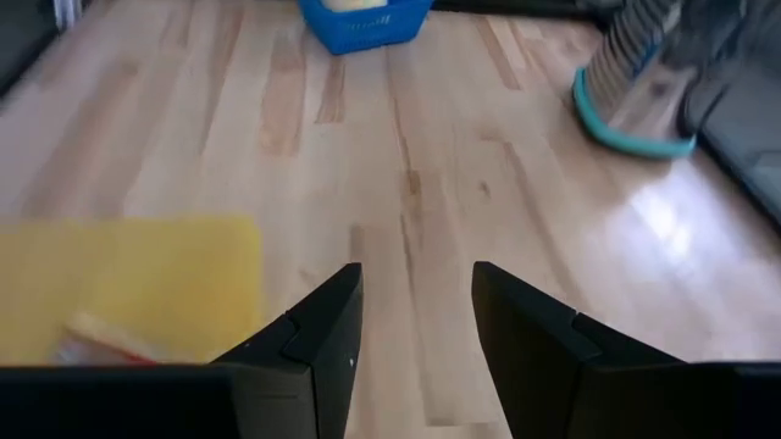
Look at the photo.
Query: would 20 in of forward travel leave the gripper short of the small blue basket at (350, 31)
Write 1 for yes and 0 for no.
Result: 0
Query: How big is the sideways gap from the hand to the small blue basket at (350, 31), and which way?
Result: left 0.055 m
